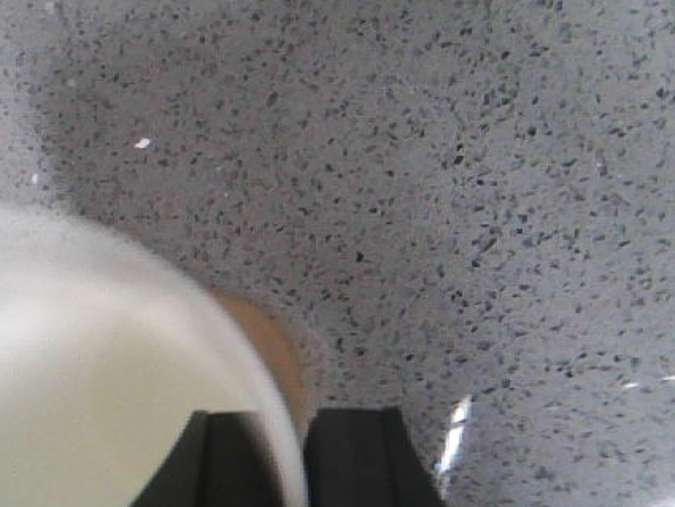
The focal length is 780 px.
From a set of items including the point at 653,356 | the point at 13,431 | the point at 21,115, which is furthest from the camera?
the point at 21,115

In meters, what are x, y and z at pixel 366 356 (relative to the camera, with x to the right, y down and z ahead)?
(0.008, 0.030, 0.229)

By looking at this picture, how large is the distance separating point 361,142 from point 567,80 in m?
0.058

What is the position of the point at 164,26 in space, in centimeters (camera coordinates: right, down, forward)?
(-5.4, -7.1, 24.4)

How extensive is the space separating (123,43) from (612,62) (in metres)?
0.146

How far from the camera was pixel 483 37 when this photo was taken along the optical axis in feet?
0.721

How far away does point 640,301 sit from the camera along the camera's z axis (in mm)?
211

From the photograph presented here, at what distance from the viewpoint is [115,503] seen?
0.158 metres

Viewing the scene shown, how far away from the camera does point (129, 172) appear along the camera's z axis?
0.249m

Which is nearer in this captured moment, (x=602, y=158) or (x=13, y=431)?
(x=13, y=431)

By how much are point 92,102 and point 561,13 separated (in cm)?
14.5

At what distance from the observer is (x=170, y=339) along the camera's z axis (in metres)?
0.162

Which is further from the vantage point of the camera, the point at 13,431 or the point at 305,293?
the point at 305,293

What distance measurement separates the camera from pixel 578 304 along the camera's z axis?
0.705 feet

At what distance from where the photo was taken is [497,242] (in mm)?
220

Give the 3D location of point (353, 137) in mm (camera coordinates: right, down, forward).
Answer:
(5, -34, 229)

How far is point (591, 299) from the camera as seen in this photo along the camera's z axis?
0.703 feet

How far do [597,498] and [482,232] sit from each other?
0.078m

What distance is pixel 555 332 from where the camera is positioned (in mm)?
217

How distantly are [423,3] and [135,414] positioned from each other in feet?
0.455

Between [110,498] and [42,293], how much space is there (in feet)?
0.146

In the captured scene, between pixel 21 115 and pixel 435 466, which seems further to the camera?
pixel 21 115

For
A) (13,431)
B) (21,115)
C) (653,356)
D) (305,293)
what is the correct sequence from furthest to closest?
(21,115)
(305,293)
(653,356)
(13,431)
